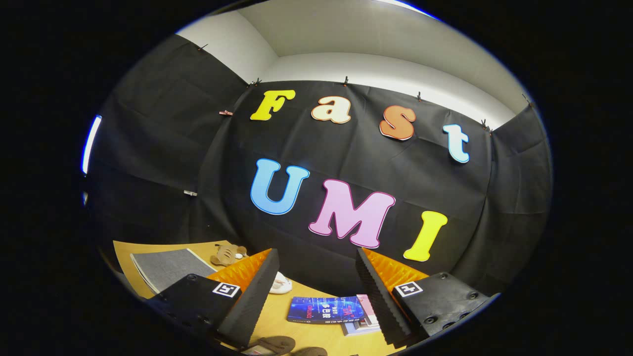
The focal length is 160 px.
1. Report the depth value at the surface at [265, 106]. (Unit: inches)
39.9 in.
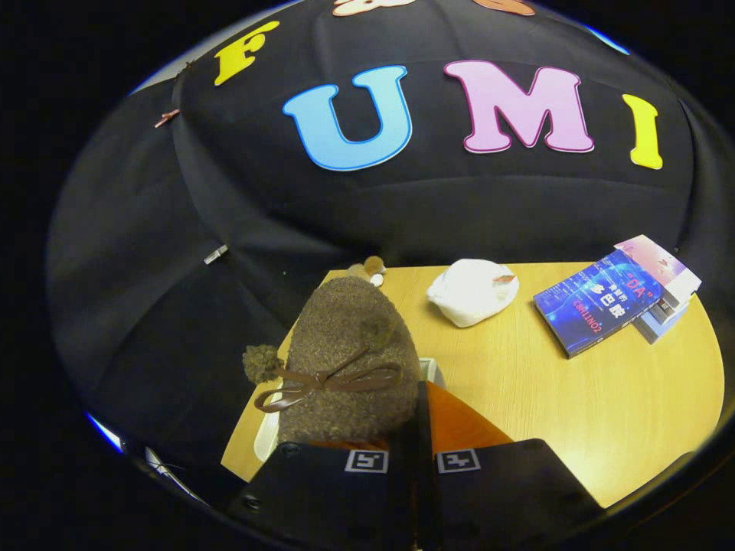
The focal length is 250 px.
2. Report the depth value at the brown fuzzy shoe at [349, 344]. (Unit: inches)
5.2 in.
